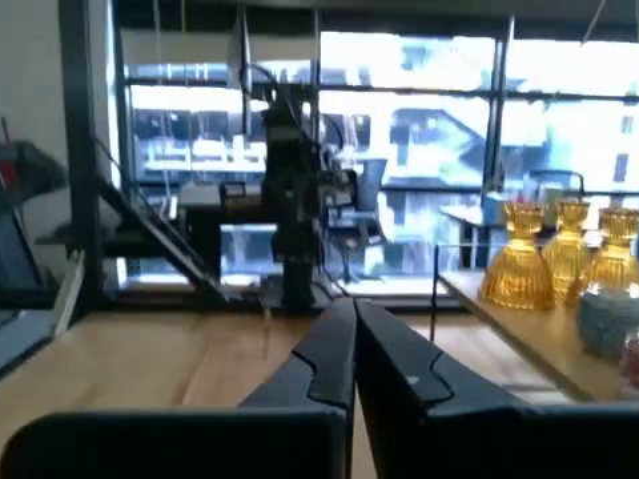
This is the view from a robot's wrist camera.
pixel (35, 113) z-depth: 3.35 m
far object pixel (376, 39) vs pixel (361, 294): Pixel (376, 39)
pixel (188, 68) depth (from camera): 3.61 m
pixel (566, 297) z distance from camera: 0.41 m
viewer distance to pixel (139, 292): 0.81 m
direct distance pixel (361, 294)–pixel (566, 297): 0.47 m
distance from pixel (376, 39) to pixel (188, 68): 1.63 m
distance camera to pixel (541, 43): 3.79 m
